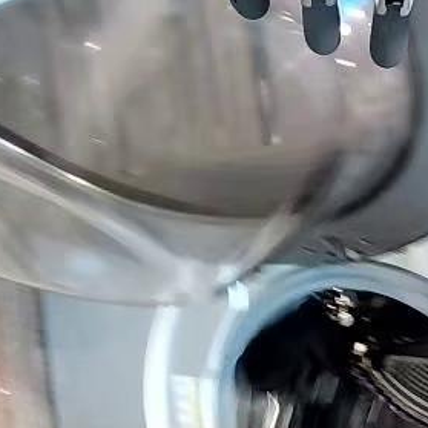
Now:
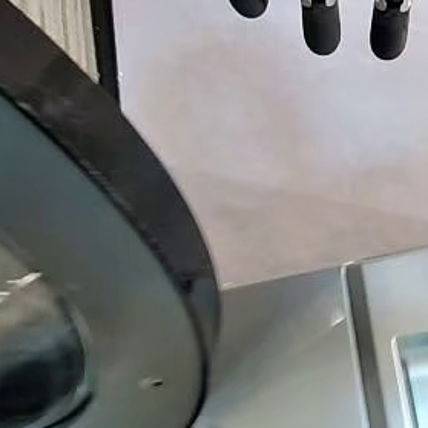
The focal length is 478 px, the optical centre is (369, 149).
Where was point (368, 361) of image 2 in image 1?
out of view
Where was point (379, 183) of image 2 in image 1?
out of view
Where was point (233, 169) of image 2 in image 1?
hidden
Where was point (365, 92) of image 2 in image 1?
out of view
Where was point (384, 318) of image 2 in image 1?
out of view
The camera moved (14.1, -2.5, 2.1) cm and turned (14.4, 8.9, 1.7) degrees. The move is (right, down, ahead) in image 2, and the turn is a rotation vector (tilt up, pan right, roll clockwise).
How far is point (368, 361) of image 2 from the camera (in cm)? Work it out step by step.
Match in image 1: out of view, so can't triangulate
Depth ≈ 33.0 cm
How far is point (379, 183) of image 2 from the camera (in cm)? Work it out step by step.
Match in image 1: out of view, so can't triangulate
Depth ≈ 82.8 cm
